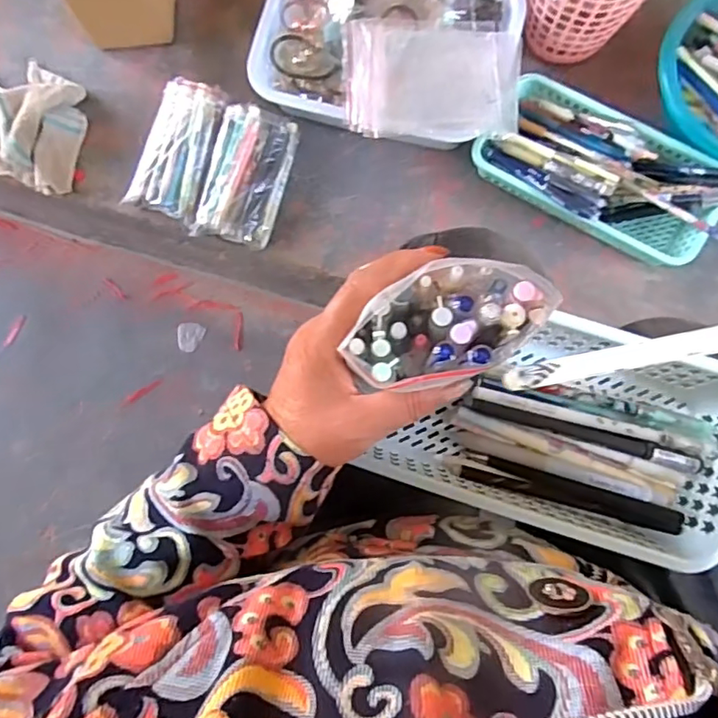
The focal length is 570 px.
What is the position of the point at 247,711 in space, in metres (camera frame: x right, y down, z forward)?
(-0.036, 0.114, 0.176)

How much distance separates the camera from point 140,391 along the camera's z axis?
855mm

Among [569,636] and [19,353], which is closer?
[569,636]

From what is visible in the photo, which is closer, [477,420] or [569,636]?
[569,636]

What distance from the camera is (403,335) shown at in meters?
0.261

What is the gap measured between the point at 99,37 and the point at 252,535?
2.234ft

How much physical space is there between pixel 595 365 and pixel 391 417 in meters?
0.105

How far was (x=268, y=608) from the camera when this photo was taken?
0.212m

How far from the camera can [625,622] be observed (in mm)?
207

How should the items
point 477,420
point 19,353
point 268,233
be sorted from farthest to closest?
point 19,353, point 268,233, point 477,420

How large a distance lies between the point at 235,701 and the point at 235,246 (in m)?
0.606

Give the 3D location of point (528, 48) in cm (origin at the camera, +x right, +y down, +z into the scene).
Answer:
(20.6, -38.0, 73.3)

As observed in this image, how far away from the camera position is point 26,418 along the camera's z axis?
0.827 meters

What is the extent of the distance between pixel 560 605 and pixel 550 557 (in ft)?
0.367

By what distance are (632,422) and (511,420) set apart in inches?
3.03

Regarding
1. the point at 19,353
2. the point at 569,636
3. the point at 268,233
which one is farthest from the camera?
the point at 19,353

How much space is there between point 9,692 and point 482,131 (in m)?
0.638

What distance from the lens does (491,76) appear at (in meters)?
0.649

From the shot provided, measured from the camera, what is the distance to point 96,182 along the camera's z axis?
0.715 m

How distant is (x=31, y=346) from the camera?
33.76 inches

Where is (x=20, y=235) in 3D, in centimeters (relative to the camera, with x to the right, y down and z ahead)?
(-54.9, -19.9, 88.6)

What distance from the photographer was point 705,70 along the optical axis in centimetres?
66.8

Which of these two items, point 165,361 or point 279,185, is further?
point 165,361
